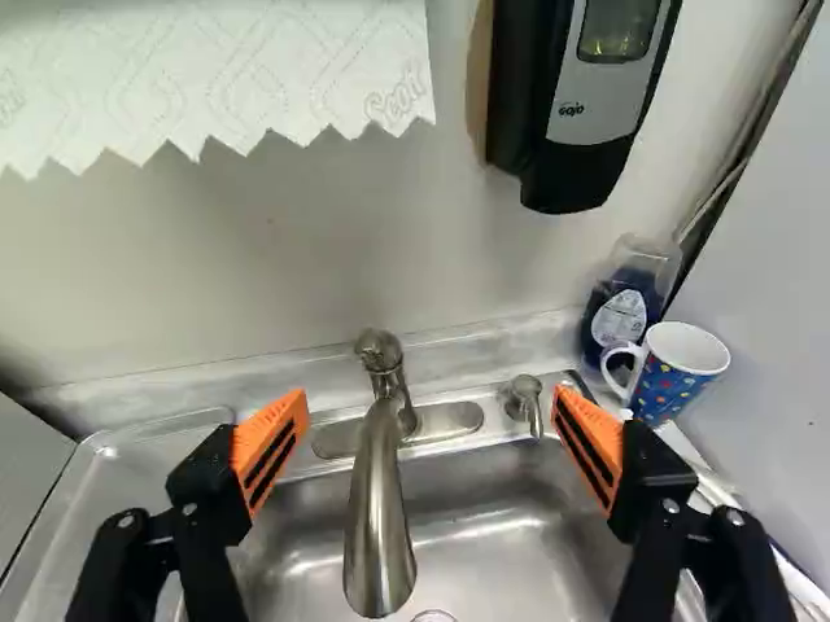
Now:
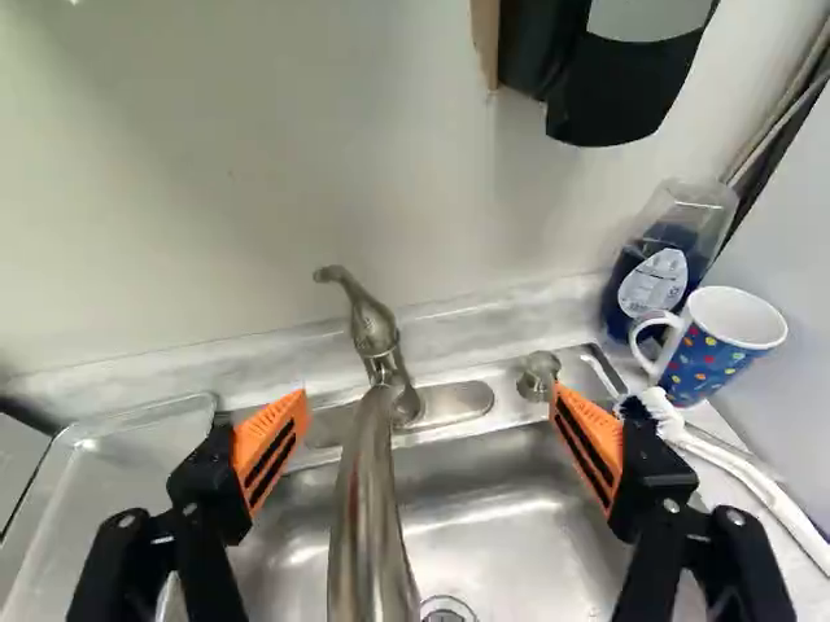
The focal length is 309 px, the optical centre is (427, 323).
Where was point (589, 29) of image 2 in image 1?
[548, 135]
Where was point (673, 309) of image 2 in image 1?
[637, 340]
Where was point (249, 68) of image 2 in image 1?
[295, 145]
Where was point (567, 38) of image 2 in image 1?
[534, 136]
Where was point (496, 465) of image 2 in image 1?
[485, 482]
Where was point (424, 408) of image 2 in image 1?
[421, 425]
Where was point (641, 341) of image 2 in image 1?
[613, 369]
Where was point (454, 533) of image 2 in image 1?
[445, 550]
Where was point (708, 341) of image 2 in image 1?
[663, 368]
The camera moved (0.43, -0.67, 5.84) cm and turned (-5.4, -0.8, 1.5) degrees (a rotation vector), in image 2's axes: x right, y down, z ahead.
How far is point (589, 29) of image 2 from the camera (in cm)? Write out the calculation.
Match in image 1: (548, 135)
Lens distortion: too large to triangulate
Estimated depth: about 17.3 cm
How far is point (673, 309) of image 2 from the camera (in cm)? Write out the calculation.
Match in image 1: (637, 340)
Lens distortion: small
Corrected for the turn = (637, 340) rotated by (5.4, 0.8, -1.5) degrees = (643, 305)
Parallax in x = 643 - 673 = -30 px
Pixels from centre = 643 - 427 = 216 px
Depth = (focal length * move right - pixels from centre * move ahead) / parallax = (309 * 0.43 - 216 * 5.84) / (-30) = (132.87 - 1261.44) / (-30) = -1128.57 / (-30) = 37.6 cm
